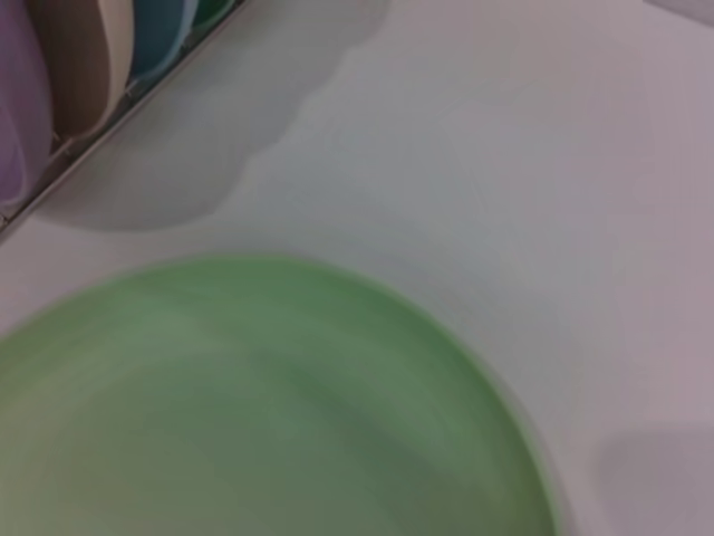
Input: Which is farther away in this picture, the plate near [258, 403] or pixel [127, 218]?
Output: pixel [127, 218]
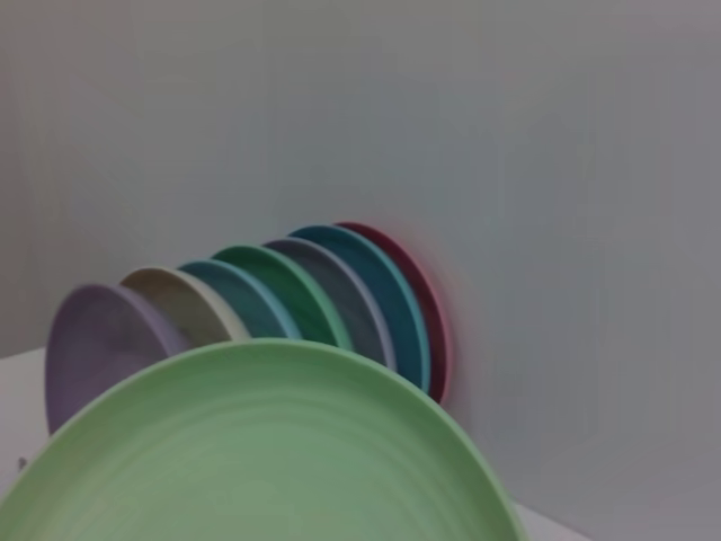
Input: Which is farther away in this picture, the lilac plate near [101, 338] or pixel [181, 25]?
Output: pixel [181, 25]
